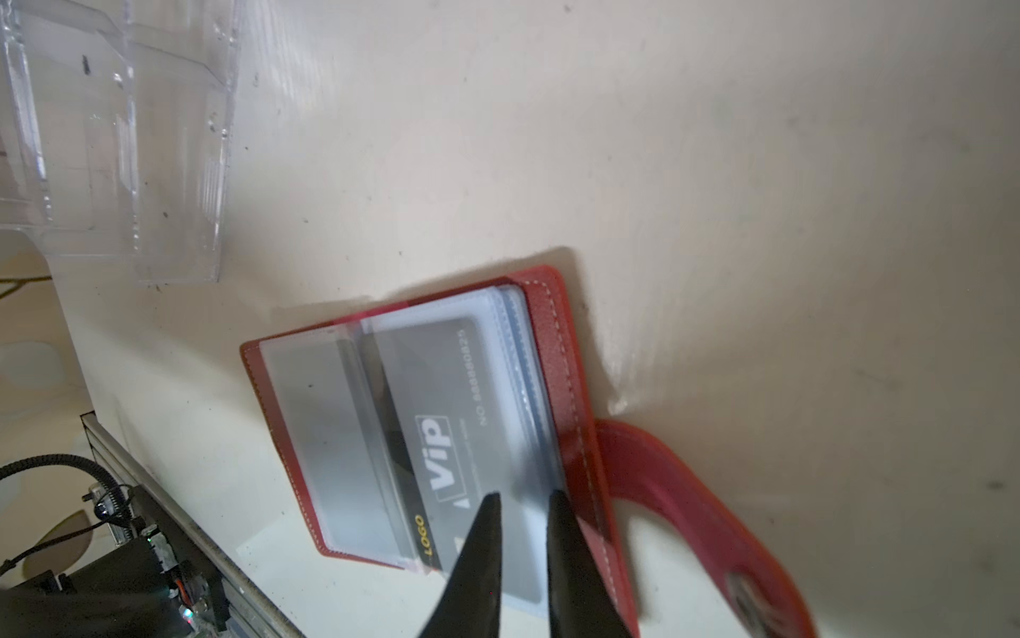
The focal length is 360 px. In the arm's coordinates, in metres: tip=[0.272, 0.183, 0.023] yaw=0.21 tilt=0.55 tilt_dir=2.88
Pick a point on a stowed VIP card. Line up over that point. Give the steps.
Stowed VIP card: at (426, 366)
Spot straight below the gripper: (532, 499)
Gap right in the picture: about -0.035 m
Gap up in the picture: about 0.031 m
Picture right, in the arm's axes = (cos(yaw), sin(yaw)) = (cos(0.21), sin(0.21)) = (0.978, 0.208)
Picture up, in the arm's axes = (-sin(yaw), cos(yaw)) = (-0.208, 0.978)
Move = gap right * picture right + gap up * picture up = -0.035 * (0.978, 0.208) + 0.031 * (-0.208, 0.978) = (-0.041, 0.023) m
Goal = tip + move = (0.272, 0.183) + (-0.041, 0.023) = (0.231, 0.206) m
Length of the move = sqrt((-0.041)^2 + 0.023^2) = 0.047 m
Lined up to begin with (within 0.02 m)? 0.047 >= 0.02, so no
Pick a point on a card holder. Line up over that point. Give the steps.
Card holder: at (618, 463)
Spot straight below the gripper: (532, 499)
Gap right in the picture: about 0.021 m
Gap up in the picture: about 0.014 m
Picture right, in the arm's axes = (cos(yaw), sin(yaw)) = (cos(0.21), sin(0.21)) = (0.978, 0.208)
Picture up, in the arm's axes = (-sin(yaw), cos(yaw)) = (-0.208, 0.978)
Move = gap right * picture right + gap up * picture up = 0.021 * (0.978, 0.208) + 0.014 * (-0.208, 0.978) = (0.018, 0.018) m
Goal = tip + move = (0.272, 0.183) + (0.018, 0.018) = (0.290, 0.201) m
Length of the move = sqrt(0.018^2 + 0.018^2) = 0.025 m
Lined up to begin with (within 0.02 m)? 0.025 >= 0.02, so no
